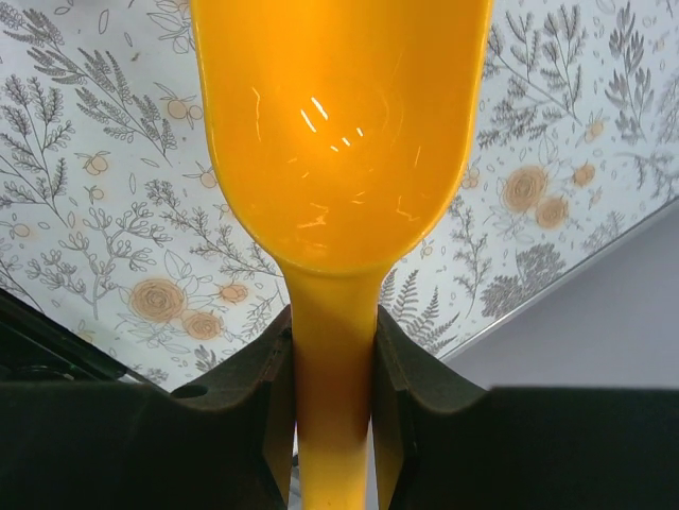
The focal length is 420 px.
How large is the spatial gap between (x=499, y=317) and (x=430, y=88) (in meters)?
0.358

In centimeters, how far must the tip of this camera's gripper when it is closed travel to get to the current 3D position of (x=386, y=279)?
20.9

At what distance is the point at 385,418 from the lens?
0.087 m

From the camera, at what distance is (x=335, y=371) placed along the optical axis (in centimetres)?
11.2

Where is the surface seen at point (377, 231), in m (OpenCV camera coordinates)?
(0.009, -0.007, 0.099)

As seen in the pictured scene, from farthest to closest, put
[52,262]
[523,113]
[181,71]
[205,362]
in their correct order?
[205,362] → [523,113] → [52,262] → [181,71]

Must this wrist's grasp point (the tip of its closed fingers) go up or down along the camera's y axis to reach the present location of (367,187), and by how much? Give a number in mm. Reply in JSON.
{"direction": "up", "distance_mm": 36}

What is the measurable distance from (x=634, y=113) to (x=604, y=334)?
0.195 m

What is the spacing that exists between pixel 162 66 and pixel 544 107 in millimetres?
265

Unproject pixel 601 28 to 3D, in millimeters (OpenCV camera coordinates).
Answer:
(183, -162, 289)

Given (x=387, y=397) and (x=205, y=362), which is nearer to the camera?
(x=387, y=397)

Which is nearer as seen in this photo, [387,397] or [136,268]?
[387,397]

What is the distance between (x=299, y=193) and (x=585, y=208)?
35.1 centimetres

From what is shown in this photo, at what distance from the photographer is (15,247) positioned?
27.1 cm

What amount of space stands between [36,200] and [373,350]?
25.8 cm

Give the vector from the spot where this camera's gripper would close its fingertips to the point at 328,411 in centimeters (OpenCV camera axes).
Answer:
(-0.2, 2.3, -3.2)

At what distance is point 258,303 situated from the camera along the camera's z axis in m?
0.336

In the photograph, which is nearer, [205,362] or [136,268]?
[136,268]

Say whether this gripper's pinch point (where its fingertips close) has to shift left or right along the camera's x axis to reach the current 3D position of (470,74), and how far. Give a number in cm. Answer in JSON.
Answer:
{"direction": "right", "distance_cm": 2.9}

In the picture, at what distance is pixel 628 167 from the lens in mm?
353

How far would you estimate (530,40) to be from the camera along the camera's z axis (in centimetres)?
28.2

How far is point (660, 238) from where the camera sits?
0.408 m

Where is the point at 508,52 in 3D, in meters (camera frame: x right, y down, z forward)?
(0.115, -0.142, 0.282)

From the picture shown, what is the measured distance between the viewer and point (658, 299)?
379mm

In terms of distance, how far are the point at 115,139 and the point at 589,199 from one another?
0.372m

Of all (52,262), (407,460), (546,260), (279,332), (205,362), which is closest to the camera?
(407,460)

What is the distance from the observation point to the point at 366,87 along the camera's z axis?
3.55 inches
